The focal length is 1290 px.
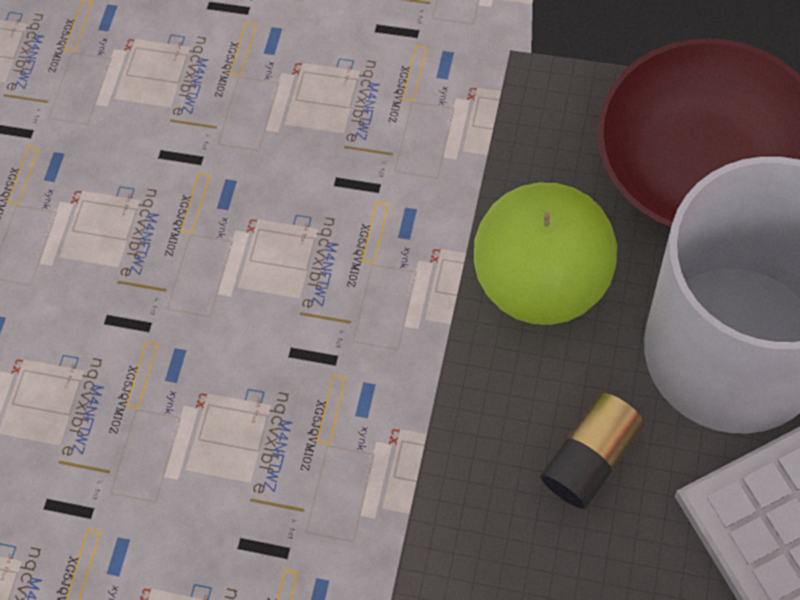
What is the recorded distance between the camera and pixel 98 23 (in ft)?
6.189

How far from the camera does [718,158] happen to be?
676 mm

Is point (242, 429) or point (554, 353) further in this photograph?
point (242, 429)

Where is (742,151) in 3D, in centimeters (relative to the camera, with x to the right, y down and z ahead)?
(17.9, -7.8, 67.7)

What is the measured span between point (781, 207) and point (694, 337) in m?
0.083

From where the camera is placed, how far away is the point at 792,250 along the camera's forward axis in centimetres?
61.4

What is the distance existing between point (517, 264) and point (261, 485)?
104.4 cm

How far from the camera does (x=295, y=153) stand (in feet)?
5.820

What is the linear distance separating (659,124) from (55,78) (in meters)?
1.346

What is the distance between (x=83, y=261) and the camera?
1734 mm

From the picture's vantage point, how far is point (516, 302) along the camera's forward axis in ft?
2.008

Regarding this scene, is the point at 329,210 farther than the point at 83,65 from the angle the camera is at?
No

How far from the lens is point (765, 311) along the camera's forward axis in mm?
641

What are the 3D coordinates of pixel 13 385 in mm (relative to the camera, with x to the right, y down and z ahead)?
(-499, 110, 1670)

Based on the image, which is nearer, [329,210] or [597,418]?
[597,418]

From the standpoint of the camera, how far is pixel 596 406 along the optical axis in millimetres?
609

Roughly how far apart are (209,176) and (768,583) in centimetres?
130.2
